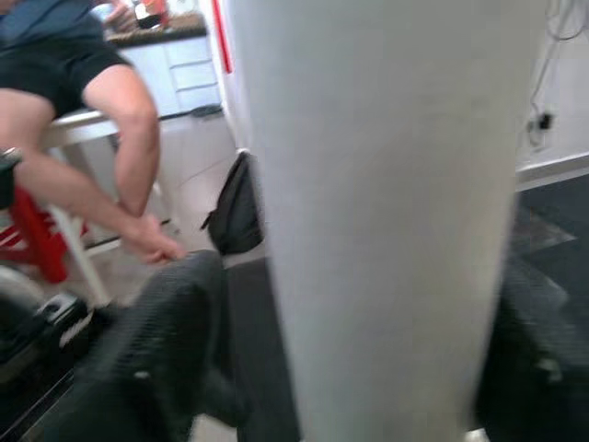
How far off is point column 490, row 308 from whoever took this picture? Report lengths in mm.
60 millimetres.
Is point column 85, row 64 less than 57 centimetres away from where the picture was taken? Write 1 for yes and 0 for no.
0
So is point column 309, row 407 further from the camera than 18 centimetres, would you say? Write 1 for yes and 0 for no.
0
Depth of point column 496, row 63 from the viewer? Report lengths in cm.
4.4 centimetres or so.
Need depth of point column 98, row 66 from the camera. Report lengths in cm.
About 92.2 centimetres from the camera.
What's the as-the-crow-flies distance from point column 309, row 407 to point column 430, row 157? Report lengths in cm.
Straight line: 5.2 centimetres.
